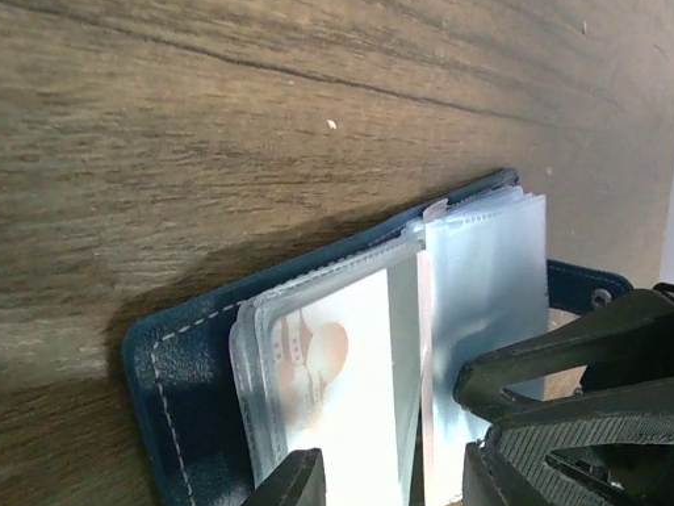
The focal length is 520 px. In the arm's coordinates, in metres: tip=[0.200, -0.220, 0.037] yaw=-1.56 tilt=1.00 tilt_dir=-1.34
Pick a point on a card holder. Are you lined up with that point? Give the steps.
Card holder: at (178, 364)
Going straight down, the gripper lands at: (312, 446)
Offset right in the image ≈ -0.023 m
Offset up in the image ≈ 0.025 m
Image right, in the arm's axes = (cos(yaw), sin(yaw)) = (cos(-1.56), sin(-1.56)) = (0.011, -1.000)
Image up, in the arm's axes = (-sin(yaw), cos(yaw)) = (1.000, 0.011)
Move = offset right × image right + offset up × image up = -0.023 × (0.011, -1.000) + 0.025 × (1.000, 0.011) = (0.025, 0.023) m
Goal = tip + move = (0.200, -0.220) + (0.025, 0.023) = (0.225, -0.197) m
Length of the move = √(0.025² + 0.023²) = 0.034 m
Lined up (within 0.02 m)? 0.034 ≥ 0.02, so no
